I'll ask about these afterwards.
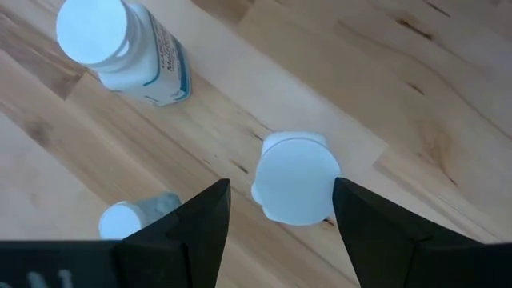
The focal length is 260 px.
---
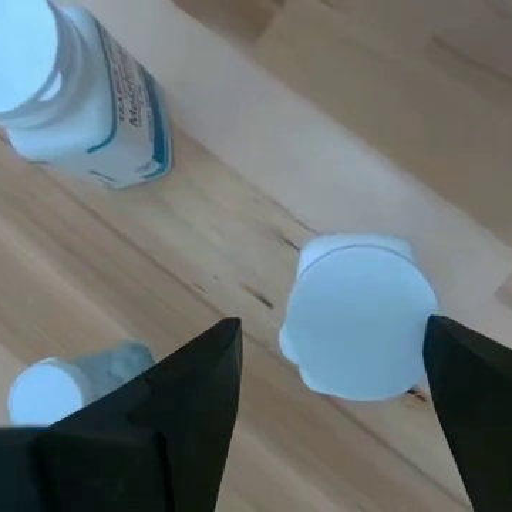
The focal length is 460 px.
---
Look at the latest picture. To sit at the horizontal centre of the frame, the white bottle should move right.
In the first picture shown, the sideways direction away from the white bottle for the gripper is right.
